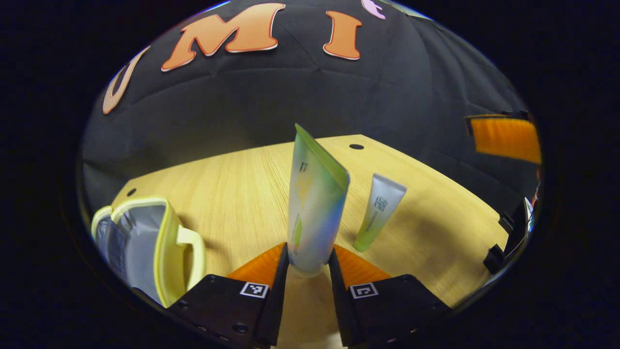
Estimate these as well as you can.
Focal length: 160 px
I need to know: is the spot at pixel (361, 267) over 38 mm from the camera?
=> yes
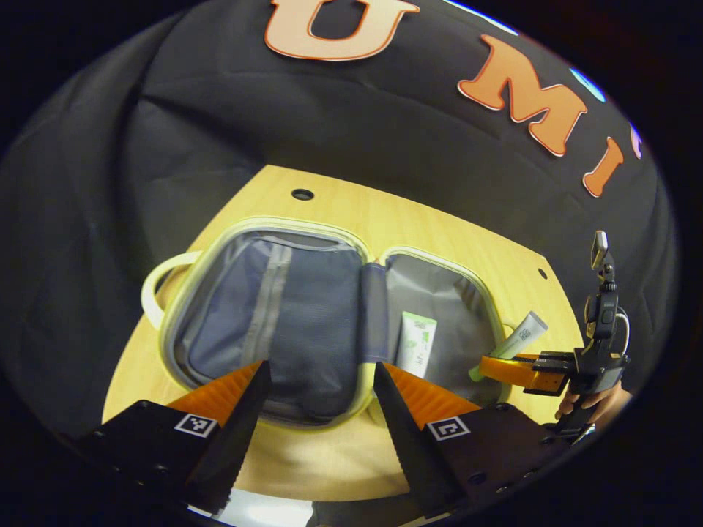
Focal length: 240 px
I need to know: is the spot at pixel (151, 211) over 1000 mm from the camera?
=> no
